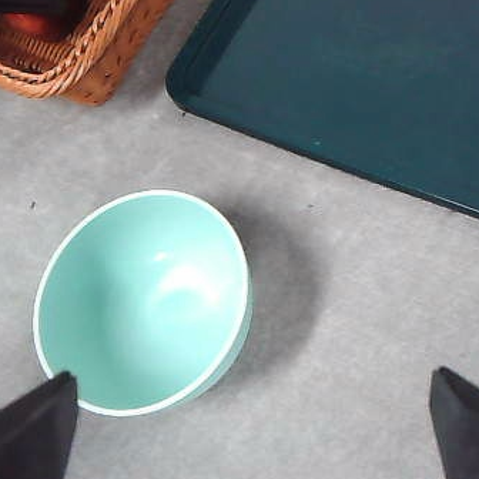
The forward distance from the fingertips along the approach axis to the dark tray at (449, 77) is 11.3 inches.
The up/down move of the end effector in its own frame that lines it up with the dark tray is 0.8 inches up.
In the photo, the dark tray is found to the right of the gripper.
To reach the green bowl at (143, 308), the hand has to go left.
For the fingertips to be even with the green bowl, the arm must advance 9.1 inches.
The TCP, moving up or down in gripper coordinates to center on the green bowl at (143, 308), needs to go 4.1 inches down.
